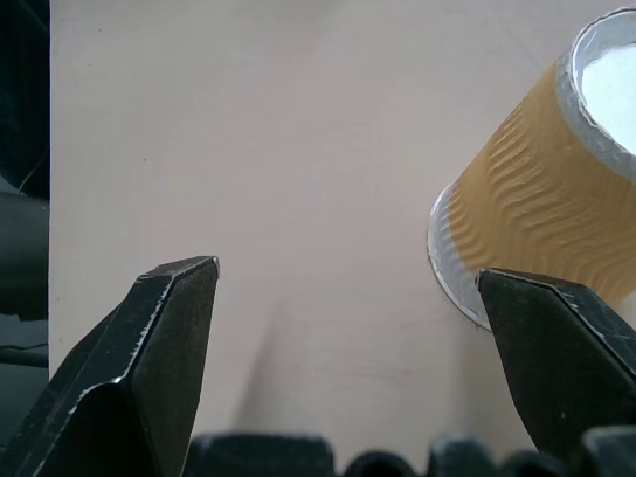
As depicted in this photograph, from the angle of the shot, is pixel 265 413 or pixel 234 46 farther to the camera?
pixel 234 46

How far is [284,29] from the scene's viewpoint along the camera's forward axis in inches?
8.81

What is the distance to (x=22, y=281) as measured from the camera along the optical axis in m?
0.33

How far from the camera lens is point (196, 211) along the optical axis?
0.17m

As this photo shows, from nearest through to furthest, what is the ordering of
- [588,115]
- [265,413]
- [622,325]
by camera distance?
[622,325] → [588,115] → [265,413]

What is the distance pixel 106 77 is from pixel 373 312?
155mm

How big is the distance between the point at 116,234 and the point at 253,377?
2.88 inches

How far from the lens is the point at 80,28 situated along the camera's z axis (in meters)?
0.22

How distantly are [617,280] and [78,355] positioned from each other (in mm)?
132

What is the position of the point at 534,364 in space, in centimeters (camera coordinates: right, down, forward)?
(3.8, 2.2, 8.0)

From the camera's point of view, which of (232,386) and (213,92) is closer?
(232,386)

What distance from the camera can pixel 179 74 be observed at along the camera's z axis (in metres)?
0.21

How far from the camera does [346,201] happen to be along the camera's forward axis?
179mm

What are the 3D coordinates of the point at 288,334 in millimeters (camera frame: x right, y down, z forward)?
(-10, 32, 153)

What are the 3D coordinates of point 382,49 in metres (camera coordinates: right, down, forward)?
(0.031, -0.090, 0.221)

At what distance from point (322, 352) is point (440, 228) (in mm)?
63

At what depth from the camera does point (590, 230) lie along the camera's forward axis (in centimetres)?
11.4

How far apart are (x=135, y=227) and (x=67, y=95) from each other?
0.08 metres

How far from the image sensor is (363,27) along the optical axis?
228mm

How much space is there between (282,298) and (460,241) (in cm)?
6.3

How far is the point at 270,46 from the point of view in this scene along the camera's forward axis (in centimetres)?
21.8

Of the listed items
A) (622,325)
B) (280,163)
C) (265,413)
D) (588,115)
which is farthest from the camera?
(280,163)

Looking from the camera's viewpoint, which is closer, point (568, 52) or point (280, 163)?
point (568, 52)
